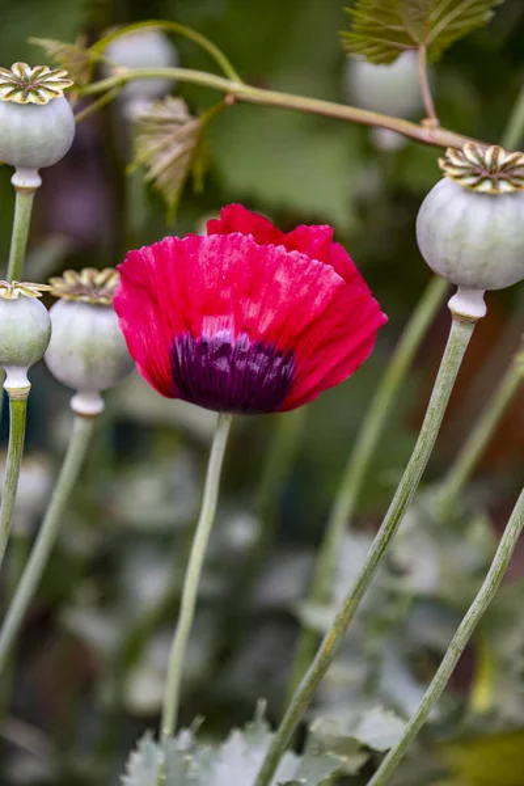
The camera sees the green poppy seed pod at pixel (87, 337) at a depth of 58.6 cm.
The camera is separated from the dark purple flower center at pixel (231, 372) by 56.0 cm.
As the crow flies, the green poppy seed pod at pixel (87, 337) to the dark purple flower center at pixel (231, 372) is 5.7 cm.
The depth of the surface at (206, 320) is 55.1 cm.
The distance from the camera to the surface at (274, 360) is 55.7 cm.
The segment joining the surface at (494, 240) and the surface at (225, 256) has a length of 8.5 cm.
